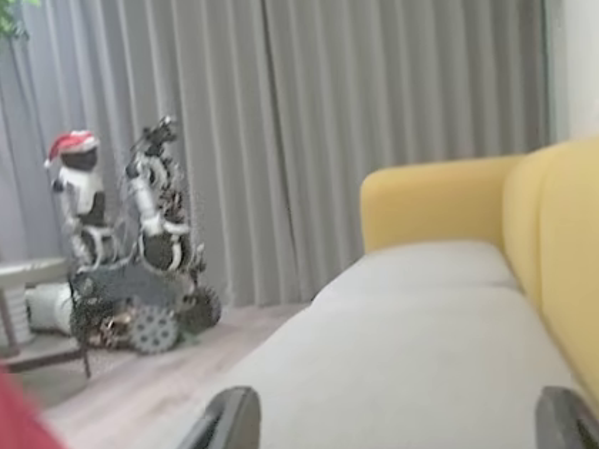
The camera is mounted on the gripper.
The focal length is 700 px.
**Question:** Give me the range from the camera to the surface at (357, 240).
(A) 1.0 m
(B) 3.9 m
(C) 1.9 m
**Answer:** (B) 3.9 m

**Question:** please estimate depth for the surface at (283, 32)
(A) 3.9 m
(B) 1.8 m
(C) 2.7 m
**Answer:** (A) 3.9 m

**Question:** For this image, is the camera closer to the surface at (532, 46) or not, when compared with the surface at (345, 282)?
(A) Yes
(B) No
**Answer:** (B) No

**Question:** depth check: the surface at (442, 301) vs the surface at (519, 197), which is farther
(A) the surface at (519, 197)
(B) the surface at (442, 301)
**Answer:** (A) the surface at (519, 197)

**Question:** Using depth, how far is the surface at (519, 197) from the surface at (250, 89)?
(A) 2.2 m
(B) 1.1 m
**Answer:** (A) 2.2 m

**Question:** Tell me the distance between the camera and the surface at (250, 89).
(A) 3.9 m
(B) 7.8 m
**Answer:** (A) 3.9 m

